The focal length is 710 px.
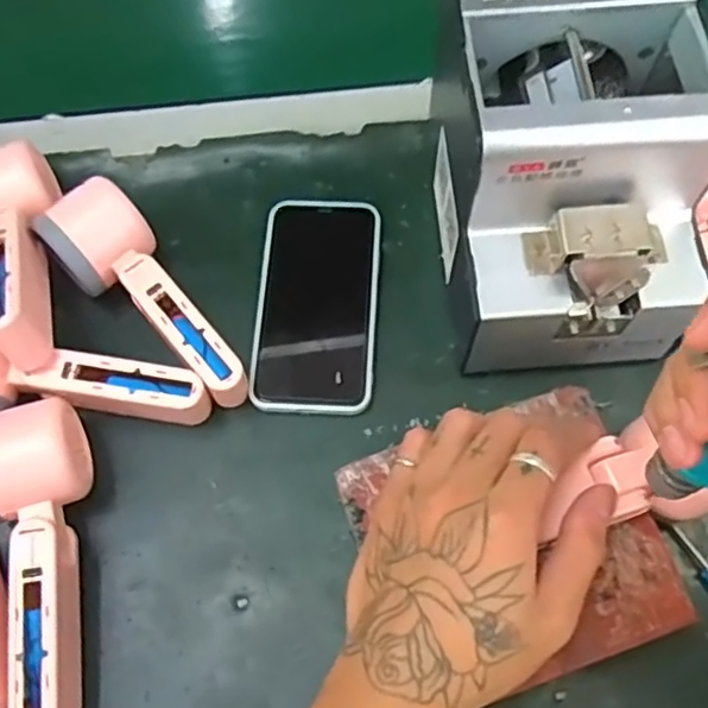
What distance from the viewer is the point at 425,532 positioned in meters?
0.312

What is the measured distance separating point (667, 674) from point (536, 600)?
0.131 meters

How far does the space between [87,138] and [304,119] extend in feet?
0.518

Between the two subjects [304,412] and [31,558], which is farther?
[304,412]

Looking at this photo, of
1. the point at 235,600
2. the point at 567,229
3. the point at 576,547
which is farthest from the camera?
the point at 235,600

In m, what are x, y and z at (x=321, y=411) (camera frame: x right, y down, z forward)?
(-0.020, 0.034, 0.427)

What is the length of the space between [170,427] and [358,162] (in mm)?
220

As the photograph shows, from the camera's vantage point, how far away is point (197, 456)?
1.400ft

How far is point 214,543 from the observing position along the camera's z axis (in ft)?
1.340

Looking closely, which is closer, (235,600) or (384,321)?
(235,600)

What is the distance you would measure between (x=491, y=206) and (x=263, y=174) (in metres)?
0.183

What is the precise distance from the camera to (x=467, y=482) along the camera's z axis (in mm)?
316

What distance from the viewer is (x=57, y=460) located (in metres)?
0.377

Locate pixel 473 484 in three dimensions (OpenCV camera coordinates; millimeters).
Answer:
(53, 57, 315)

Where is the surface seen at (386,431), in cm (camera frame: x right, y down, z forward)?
(1.9, 4.6, 42.5)

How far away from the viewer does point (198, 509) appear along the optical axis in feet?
1.365

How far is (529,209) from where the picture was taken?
0.383 metres

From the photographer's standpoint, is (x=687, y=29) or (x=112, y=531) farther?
(x=112, y=531)

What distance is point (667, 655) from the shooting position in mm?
375

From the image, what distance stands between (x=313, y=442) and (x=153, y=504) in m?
0.100

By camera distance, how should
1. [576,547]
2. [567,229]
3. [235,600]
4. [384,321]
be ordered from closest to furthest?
[576,547] → [567,229] → [235,600] → [384,321]

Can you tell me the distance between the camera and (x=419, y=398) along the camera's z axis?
43.7 centimetres

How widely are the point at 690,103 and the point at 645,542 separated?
21.3 cm
